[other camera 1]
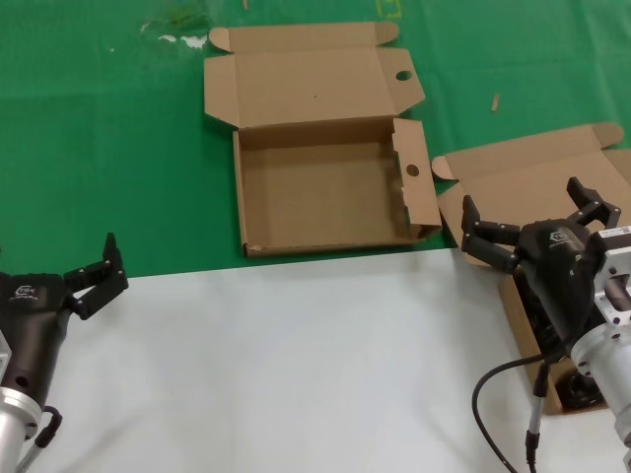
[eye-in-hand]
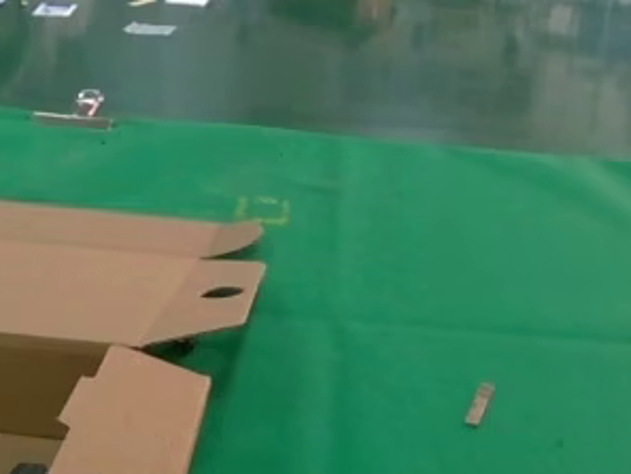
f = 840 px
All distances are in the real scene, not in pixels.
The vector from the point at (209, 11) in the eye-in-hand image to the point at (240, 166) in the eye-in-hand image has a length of 2833 mm.
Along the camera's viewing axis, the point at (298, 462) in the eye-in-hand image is 420 mm out.
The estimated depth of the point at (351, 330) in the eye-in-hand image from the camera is 512 mm.
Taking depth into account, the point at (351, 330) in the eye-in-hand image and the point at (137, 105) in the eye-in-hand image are 2179 mm apart.
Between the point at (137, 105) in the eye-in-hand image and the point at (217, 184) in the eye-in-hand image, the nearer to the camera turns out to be the point at (217, 184) in the eye-in-hand image.
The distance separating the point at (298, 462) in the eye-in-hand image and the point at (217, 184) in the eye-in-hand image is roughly 295 mm.
